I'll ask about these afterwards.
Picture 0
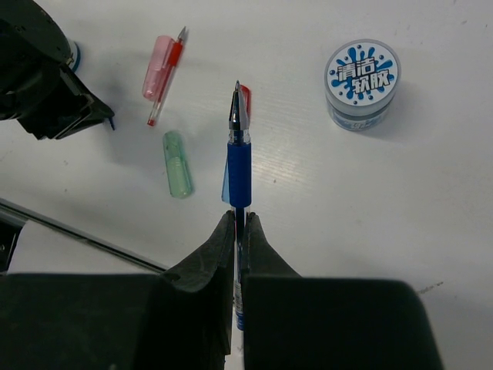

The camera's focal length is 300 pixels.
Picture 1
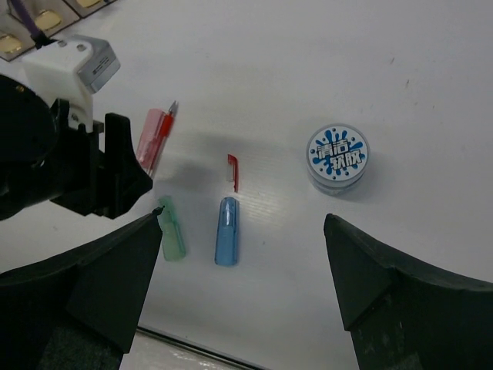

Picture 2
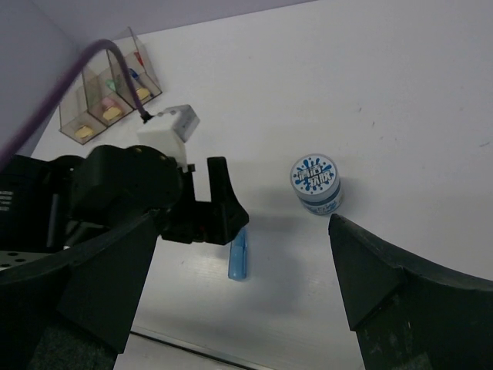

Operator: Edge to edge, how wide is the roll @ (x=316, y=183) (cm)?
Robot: approx. 6.0 centimeters
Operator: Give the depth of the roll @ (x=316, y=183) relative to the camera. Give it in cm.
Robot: approx. 39.3 centimeters
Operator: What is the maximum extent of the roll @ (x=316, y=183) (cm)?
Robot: approx. 8.9 centimeters
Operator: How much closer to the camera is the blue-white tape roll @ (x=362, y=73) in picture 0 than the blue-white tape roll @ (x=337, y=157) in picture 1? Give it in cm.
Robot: 4.5 centimeters
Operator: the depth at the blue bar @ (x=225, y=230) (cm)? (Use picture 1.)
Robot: approx. 37.0 centimeters
